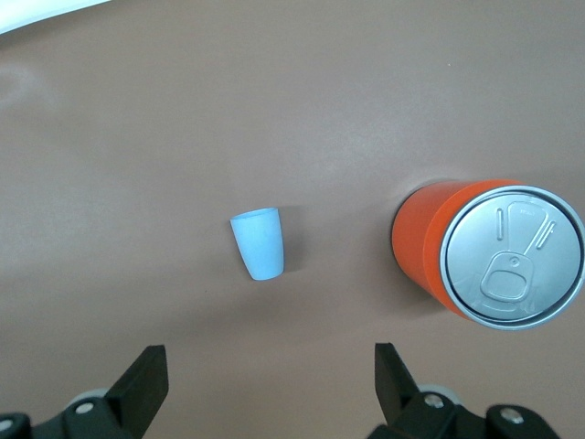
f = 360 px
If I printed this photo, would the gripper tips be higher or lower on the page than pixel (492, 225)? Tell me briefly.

In the photo, the gripper tips appear lower than pixel (492, 225).

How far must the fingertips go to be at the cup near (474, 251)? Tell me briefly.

The distance from the fingertips to the cup near (474, 251) is 31.9 cm.

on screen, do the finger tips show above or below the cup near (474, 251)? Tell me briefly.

The finger tips appear below the cup near (474, 251) in the camera image.

